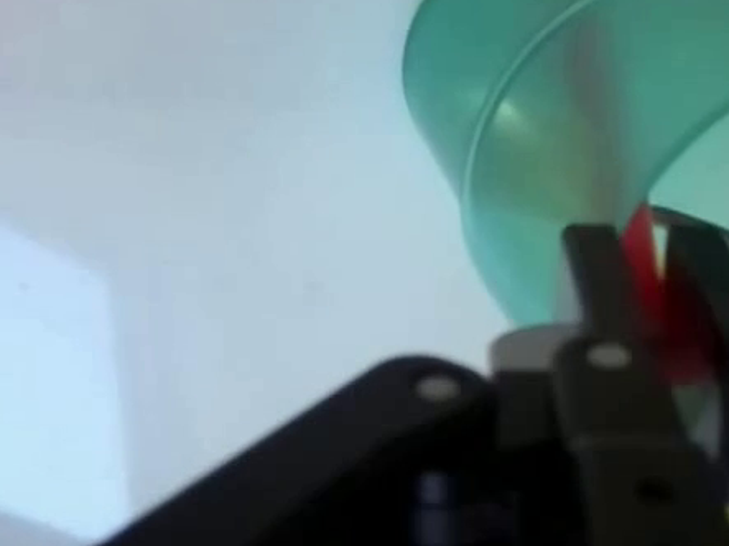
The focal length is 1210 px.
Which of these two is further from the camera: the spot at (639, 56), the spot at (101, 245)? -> the spot at (101, 245)
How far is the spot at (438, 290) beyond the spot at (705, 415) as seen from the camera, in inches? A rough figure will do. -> 7 inches
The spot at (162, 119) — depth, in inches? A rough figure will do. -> 12 inches
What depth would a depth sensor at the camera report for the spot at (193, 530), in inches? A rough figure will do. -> 4 inches
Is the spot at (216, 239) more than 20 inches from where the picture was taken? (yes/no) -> no
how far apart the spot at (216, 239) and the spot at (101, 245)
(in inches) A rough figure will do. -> 1 inch
